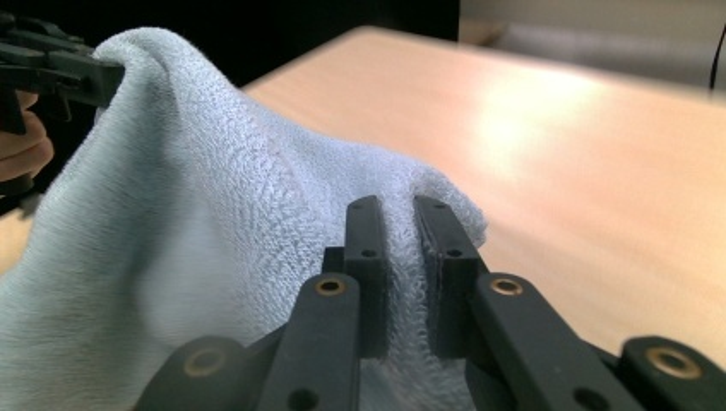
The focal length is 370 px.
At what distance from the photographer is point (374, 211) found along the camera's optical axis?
0.329ft

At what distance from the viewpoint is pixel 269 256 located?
115 millimetres

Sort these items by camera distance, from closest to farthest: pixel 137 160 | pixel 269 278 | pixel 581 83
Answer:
pixel 269 278 < pixel 137 160 < pixel 581 83

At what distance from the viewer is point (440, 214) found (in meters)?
0.10

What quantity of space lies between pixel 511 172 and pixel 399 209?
228mm

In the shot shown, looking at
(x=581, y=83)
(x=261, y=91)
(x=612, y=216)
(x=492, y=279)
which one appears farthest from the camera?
(x=261, y=91)

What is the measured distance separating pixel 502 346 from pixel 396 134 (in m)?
0.34

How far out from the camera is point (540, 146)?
0.32m

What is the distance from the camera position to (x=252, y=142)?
13.2 centimetres

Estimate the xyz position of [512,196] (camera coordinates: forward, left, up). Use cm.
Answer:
(28.6, -11.6, 0.7)

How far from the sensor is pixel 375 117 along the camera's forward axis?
0.41 m

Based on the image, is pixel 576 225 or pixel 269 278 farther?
pixel 576 225

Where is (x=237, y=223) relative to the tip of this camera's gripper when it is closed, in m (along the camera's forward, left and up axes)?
(0.012, 0.051, 0.000)

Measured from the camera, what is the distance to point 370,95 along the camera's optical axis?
0.45m

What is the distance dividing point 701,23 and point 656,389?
1461 millimetres

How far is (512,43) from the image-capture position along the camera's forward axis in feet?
5.73

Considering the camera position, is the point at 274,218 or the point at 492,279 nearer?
the point at 492,279

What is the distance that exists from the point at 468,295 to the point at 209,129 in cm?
11.1

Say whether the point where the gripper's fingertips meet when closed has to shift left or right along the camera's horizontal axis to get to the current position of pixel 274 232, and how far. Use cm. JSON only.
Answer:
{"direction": "left", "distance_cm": 3.6}

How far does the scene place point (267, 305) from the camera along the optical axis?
4.43 inches

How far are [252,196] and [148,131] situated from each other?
0.09 metres

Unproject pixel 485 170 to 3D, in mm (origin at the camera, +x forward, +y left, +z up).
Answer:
(313, -104, 29)

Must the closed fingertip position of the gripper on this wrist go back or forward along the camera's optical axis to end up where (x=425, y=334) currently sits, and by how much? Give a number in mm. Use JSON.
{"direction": "back", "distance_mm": 27}

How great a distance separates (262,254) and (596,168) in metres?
0.28

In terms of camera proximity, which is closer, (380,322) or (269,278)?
(380,322)

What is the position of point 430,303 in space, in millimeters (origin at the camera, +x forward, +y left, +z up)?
(83, -15, -22)

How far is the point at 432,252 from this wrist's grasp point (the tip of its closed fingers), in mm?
31
